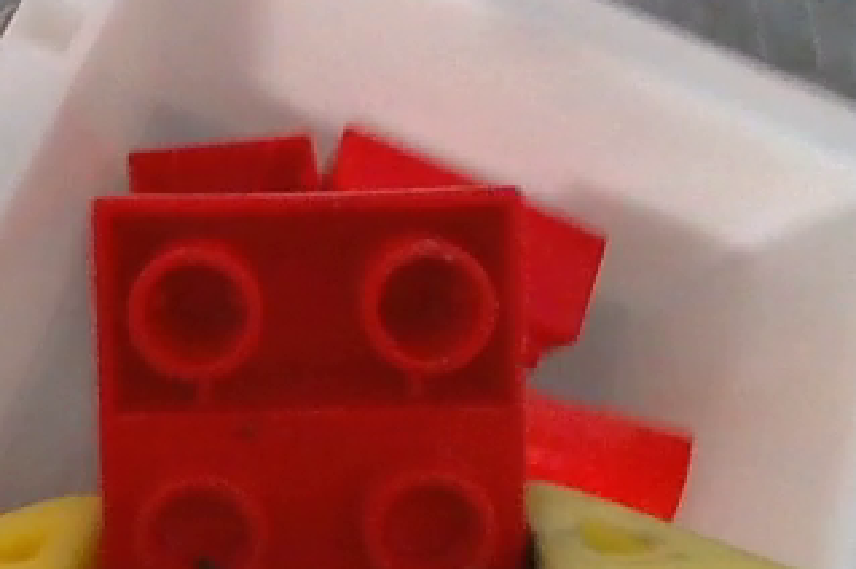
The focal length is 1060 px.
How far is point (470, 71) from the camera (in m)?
0.15
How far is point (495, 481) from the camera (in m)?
0.08
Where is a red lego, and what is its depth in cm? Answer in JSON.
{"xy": [315, 503], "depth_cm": 7.9}
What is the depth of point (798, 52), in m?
0.23
